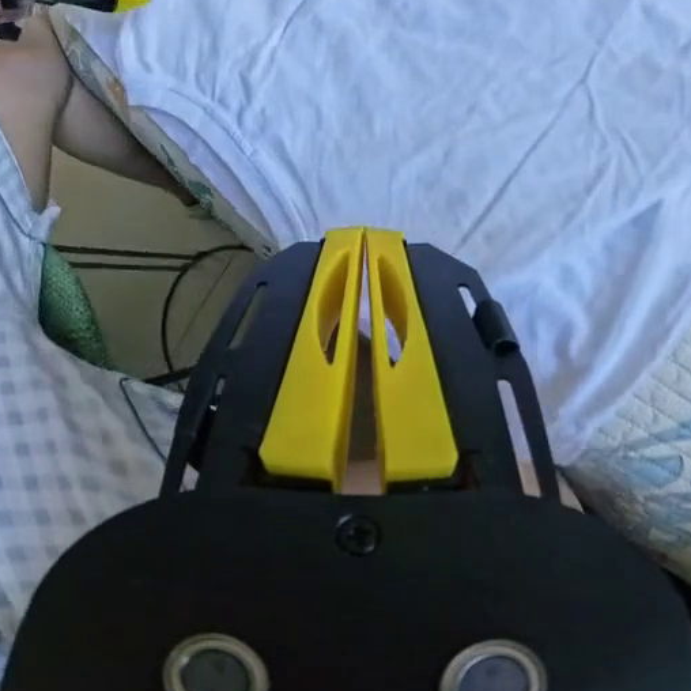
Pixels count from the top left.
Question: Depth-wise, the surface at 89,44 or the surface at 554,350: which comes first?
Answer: The surface at 554,350.

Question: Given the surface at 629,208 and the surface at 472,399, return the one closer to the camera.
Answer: The surface at 472,399.

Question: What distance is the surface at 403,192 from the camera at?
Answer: Approx. 20.0 cm.

